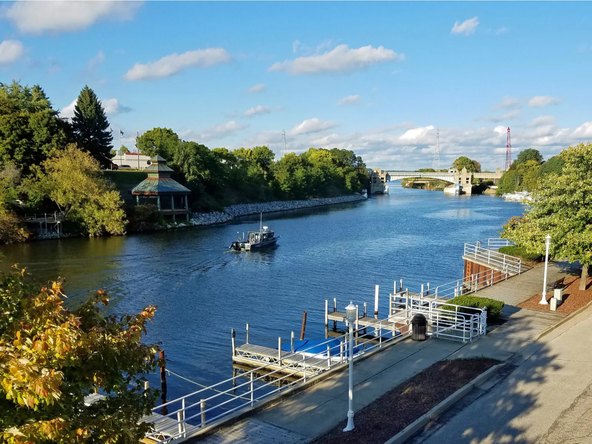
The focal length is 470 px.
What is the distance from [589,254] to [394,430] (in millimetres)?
19592

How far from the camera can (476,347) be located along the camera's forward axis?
19.1 m

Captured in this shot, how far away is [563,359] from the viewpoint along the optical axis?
17.7 meters

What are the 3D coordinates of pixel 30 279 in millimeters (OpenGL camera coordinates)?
(-22653, -4941, -40469)

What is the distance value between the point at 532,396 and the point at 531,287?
17158mm

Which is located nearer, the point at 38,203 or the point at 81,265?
the point at 81,265

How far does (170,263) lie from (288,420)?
3847cm

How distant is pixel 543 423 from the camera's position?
41.8 ft

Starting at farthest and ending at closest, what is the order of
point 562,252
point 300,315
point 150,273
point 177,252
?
point 177,252
point 150,273
point 300,315
point 562,252

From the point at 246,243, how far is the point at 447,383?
4491cm

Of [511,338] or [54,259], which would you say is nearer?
[511,338]

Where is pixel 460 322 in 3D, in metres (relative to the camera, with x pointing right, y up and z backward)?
(7.49, -4.59, -21.61)

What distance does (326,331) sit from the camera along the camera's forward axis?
29.8 metres

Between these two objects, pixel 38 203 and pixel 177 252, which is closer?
pixel 177 252

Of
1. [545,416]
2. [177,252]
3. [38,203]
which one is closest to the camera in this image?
[545,416]

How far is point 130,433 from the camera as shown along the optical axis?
719 centimetres

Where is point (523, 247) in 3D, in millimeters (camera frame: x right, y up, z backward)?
(18038, -2040, -37625)

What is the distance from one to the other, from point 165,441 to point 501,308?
16.8 meters

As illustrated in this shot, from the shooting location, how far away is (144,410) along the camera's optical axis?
8383mm

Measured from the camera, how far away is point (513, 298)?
89.4 feet

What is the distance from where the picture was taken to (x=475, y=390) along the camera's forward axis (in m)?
15.0

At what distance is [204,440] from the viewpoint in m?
12.2

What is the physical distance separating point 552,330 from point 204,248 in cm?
4480
